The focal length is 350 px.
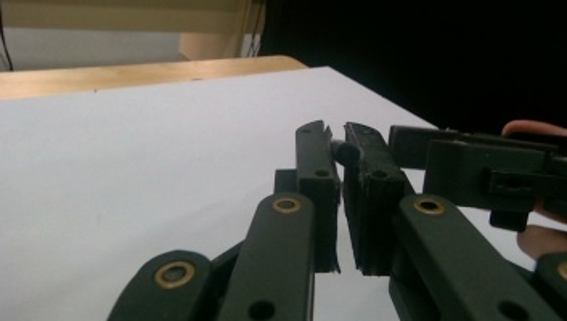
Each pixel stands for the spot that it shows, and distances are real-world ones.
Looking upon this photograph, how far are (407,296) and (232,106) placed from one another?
1.189 ft

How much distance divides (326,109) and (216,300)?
425 millimetres

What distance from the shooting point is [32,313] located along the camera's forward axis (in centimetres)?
18.3

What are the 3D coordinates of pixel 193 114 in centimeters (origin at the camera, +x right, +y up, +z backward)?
(-9.6, 5.0, -37.9)

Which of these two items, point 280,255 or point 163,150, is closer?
point 280,255

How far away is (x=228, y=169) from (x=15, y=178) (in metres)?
0.15

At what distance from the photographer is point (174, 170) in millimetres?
298

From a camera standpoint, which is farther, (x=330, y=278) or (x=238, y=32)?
(x=238, y=32)

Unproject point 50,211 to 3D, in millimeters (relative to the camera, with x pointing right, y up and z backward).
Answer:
(-153, -33, -236)

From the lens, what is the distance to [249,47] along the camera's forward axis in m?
1.90

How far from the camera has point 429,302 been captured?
0.07 meters

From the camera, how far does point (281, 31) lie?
1.50 metres

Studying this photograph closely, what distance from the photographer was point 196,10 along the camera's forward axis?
1662mm

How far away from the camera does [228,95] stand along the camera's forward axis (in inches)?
17.23

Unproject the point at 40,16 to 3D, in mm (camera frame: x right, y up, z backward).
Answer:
(-888, 528, -1297)

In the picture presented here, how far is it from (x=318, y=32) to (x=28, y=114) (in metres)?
1.20

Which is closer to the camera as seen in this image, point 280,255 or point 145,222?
point 280,255

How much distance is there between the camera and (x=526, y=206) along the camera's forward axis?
0.12 m

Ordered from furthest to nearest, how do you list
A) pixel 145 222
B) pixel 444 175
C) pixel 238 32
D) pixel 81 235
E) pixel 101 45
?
pixel 101 45 > pixel 238 32 > pixel 145 222 > pixel 81 235 > pixel 444 175

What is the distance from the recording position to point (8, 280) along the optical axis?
0.19 m

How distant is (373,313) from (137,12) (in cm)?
162.0

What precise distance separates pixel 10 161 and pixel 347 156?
0.27 metres

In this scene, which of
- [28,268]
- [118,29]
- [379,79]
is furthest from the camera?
[118,29]
